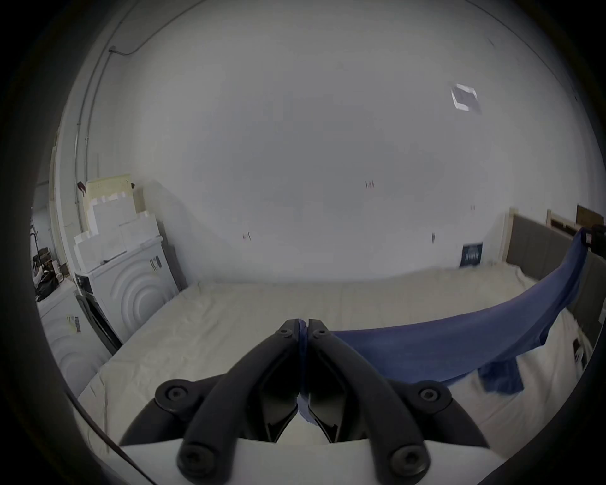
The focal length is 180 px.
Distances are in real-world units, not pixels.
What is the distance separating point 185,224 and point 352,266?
102.5 centimetres

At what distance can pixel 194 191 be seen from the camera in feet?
2.929

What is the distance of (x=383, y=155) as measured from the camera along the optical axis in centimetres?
68.7

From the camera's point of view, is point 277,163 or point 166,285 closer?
point 277,163

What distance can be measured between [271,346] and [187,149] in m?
1.164

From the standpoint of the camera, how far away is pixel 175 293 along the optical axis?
976mm

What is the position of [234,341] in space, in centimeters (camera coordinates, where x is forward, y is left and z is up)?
(53.1, 24.2, -34.3)

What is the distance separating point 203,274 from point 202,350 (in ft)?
2.264

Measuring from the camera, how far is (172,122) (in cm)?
76.3

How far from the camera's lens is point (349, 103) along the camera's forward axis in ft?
2.066

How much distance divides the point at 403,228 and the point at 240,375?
888 millimetres

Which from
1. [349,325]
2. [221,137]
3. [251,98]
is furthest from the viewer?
[221,137]

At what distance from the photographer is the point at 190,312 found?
694mm

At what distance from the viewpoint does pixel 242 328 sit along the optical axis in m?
0.595

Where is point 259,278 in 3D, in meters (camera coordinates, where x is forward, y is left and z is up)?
(0.997, 0.255, -0.205)

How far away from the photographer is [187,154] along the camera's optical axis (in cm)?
82.6

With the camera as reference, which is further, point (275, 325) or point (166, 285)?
point (166, 285)

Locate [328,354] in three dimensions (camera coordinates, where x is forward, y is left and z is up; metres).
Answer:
(0.071, -0.011, -0.051)

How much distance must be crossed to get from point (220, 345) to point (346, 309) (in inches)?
18.97

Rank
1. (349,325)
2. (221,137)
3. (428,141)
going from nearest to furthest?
(349,325) → (428,141) → (221,137)

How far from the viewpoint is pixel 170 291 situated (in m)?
0.936

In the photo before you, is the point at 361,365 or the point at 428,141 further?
the point at 428,141

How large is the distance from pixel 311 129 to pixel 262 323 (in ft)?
2.760
